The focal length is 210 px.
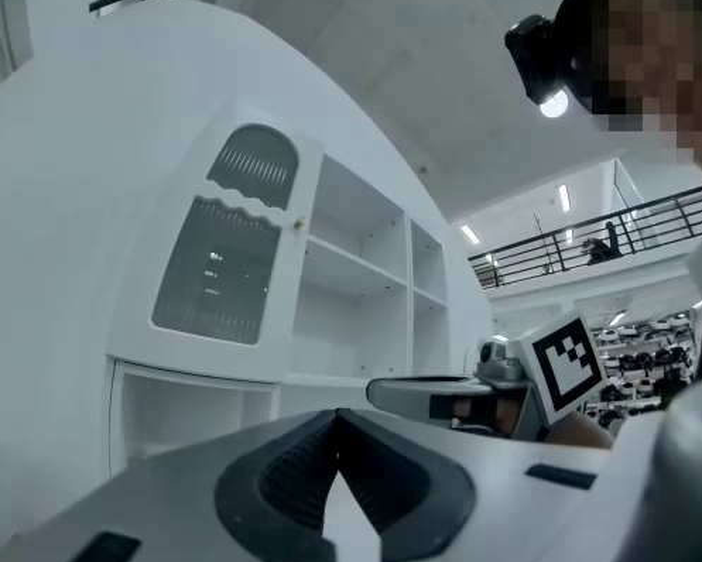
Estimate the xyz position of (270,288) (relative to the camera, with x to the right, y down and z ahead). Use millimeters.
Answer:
(-150, 13, 380)

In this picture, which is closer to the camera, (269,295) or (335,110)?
(269,295)

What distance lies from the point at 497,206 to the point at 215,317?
6.521 m

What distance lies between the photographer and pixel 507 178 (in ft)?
13.801

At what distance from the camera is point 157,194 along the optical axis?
281 millimetres

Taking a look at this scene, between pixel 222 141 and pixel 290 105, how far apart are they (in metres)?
0.832

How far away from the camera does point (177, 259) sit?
0.289 m

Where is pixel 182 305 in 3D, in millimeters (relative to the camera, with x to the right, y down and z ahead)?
(-269, 36, 282)

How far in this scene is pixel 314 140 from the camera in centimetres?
56.2

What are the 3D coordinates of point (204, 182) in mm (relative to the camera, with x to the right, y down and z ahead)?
(-275, -194, 338)

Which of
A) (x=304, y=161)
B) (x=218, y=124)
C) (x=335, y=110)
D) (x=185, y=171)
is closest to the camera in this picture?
(x=185, y=171)

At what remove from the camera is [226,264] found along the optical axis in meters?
0.346

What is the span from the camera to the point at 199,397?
412 millimetres

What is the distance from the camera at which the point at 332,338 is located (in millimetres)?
730

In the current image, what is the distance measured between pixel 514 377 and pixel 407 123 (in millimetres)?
4868

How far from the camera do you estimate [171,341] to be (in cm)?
25.1

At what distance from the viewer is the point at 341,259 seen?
0.562 m

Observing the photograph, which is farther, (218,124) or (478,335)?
(478,335)

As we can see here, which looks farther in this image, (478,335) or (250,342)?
(478,335)

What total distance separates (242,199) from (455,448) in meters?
0.466

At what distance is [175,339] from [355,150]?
1322 mm

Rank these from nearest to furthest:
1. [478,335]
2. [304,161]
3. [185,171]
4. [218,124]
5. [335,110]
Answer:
[185,171], [218,124], [304,161], [335,110], [478,335]

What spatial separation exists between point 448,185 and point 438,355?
16.620 feet
